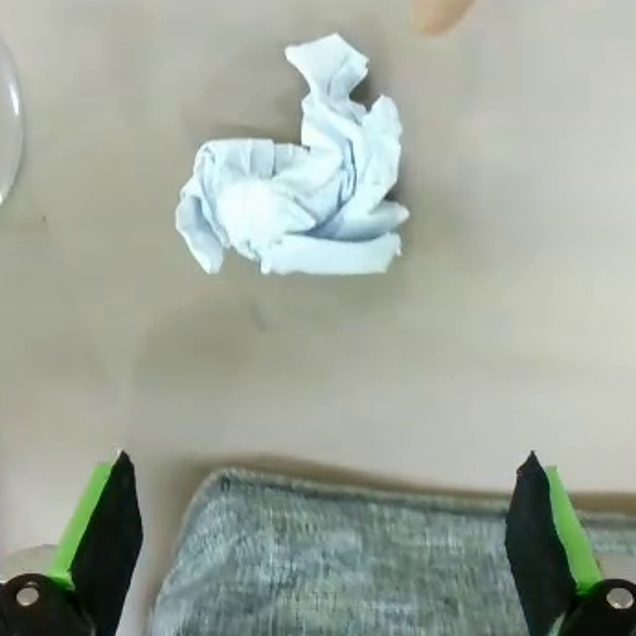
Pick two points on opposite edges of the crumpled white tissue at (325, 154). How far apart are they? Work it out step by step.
Physical size ~ 6.0 cm
Edges: (197, 154), (399, 154)
Apparent size = 399 - 197 = 202 px
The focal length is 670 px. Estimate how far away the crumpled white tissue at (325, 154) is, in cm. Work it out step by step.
Distance from the camera = focal length * physical size / apparent size = 670 * 6.0 / 202 = 19.9 cm
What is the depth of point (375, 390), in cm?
22.8
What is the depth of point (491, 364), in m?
0.231
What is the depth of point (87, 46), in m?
0.175
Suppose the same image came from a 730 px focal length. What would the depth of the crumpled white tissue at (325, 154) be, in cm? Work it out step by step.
Distance from the camera = focal length * physical size / apparent size = 730 * 6.0 / 202 = 21.7 cm
